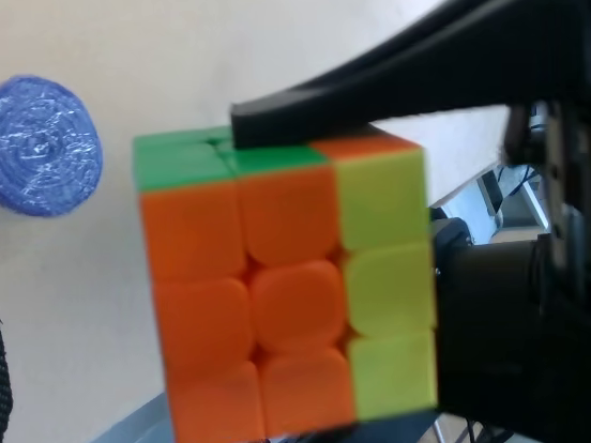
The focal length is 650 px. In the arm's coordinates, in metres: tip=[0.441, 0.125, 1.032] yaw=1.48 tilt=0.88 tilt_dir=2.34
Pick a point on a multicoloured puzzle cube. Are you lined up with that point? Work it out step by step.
Multicoloured puzzle cube: pixel (275, 285)
Where the gripper would land, going straight down: (207, 352)
Offset right in the image ≈ 0.009 m
Offset up in the image ≈ 0.014 m
Image right, in the arm's axes = (cos(yaw), sin(yaw)) = (cos(1.48), sin(1.48)) = (0.091, 0.996)
Image up, in the arm's axes = (-sin(yaw), cos(yaw)) = (-0.996, 0.091)
Move = offset right · image right + offset up · image up = 0.009 · (0.091, 0.996) + 0.014 · (-0.996, 0.091) = (-0.013, 0.010) m
New position = tip + move = (0.441, 0.125) + (-0.013, 0.010) = (0.428, 0.135) m
Distance to move = √((-0.013)² + 0.010²) = 0.016 m
Lined up (within 0.02 m)? 0.016 < 0.02, so yes
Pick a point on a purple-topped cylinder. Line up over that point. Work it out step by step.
Purple-topped cylinder: pixel (27, 149)
Where the gripper would land, going straight down: (207, 352)
Offset right in the image ≈ 0.015 m (as if seen from straight overhead; perspective puts the point's pixel left of the landing spot)
Offset up in the image ≈ 0.088 m
Image right, in the arm's axes = (cos(yaw), sin(yaw)) = (cos(1.48), sin(1.48)) = (0.091, 0.996)
Image up, in the arm's axes = (-sin(yaw), cos(yaw)) = (-0.996, 0.091)
Move = offset right · image right + offset up · image up = 0.015 · (0.091, 0.996) + 0.088 · (-0.996, 0.091) = (-0.086, 0.023) m
New position = tip + move = (0.441, 0.125) + (-0.086, 0.023) = (0.355, 0.148) m
Distance to move = √((-0.086)² + 0.023²) = 0.089 m
Lined up before moving (within 0.02 m)? 0.089 ≥ 0.02, so no
